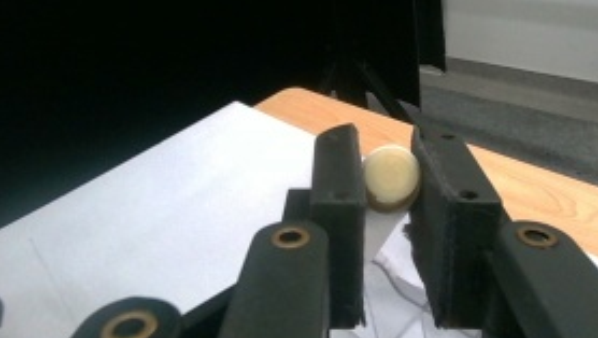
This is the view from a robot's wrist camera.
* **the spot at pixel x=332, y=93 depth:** 1.690 m
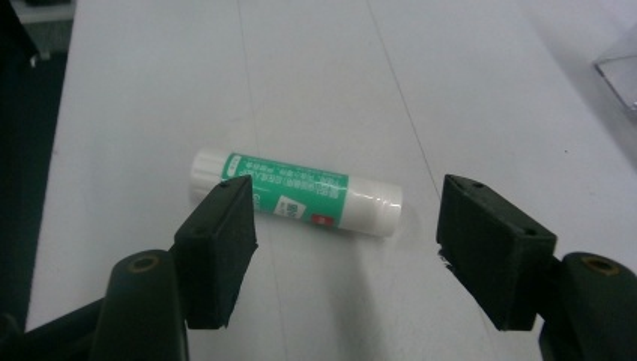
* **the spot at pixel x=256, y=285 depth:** 0.152 m
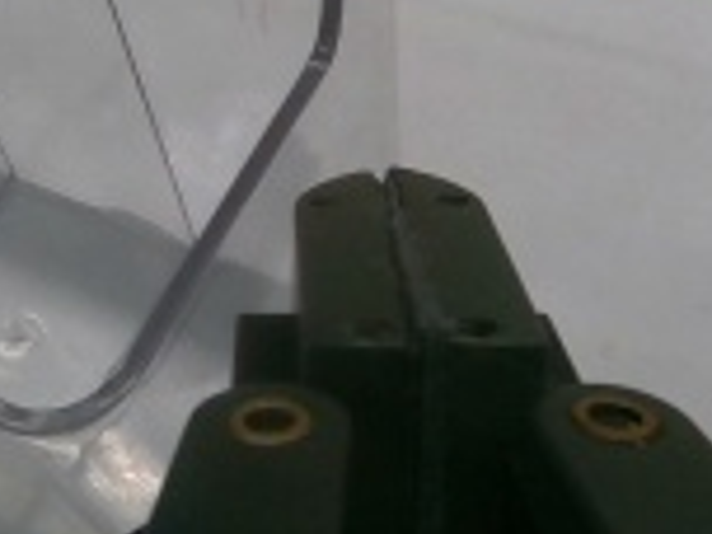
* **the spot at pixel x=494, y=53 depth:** 0.205 m
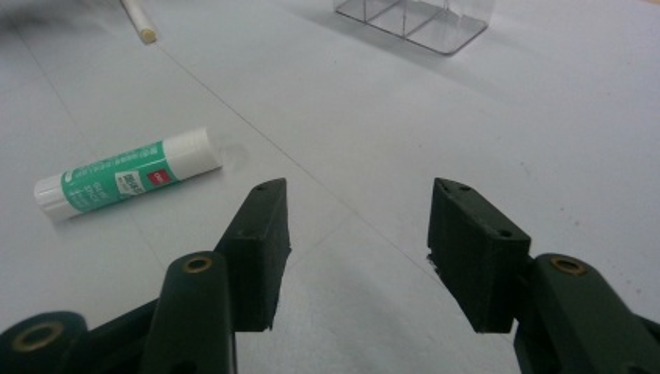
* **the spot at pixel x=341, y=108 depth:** 0.230 m
